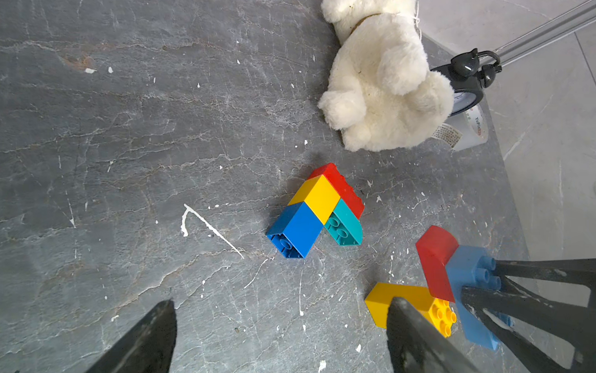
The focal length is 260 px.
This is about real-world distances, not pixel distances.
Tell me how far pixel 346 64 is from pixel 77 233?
312mm

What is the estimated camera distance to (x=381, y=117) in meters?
0.325

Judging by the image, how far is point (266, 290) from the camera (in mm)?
251

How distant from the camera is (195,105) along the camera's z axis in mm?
243

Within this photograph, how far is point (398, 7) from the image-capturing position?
0.328 m

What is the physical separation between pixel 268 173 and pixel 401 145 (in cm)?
18.2

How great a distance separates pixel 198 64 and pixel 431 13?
0.548 m

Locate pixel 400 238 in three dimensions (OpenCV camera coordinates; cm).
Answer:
(14.2, 6.6, 38.3)

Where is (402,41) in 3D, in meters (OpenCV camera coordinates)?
(0.107, -0.140, 0.271)

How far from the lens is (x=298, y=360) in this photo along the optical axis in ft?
0.842

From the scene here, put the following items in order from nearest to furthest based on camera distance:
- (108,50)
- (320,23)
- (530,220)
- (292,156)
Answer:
(108,50) < (292,156) < (320,23) < (530,220)

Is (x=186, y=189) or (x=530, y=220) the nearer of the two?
(x=186, y=189)

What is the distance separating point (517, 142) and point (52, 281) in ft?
2.991

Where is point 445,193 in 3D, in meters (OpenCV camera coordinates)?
(0.256, 0.010, 0.482)

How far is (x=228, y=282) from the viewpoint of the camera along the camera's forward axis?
0.232m

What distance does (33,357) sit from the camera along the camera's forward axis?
0.513ft

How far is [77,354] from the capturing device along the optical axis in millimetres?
168

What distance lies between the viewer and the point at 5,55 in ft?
0.552

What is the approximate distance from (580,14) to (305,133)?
28.82 inches

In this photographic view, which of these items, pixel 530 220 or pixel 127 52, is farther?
pixel 530 220

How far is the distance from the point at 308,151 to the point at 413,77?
0.130 meters

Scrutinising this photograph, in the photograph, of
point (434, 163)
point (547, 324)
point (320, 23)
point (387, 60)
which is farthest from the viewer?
point (434, 163)

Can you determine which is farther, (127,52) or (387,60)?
(387,60)
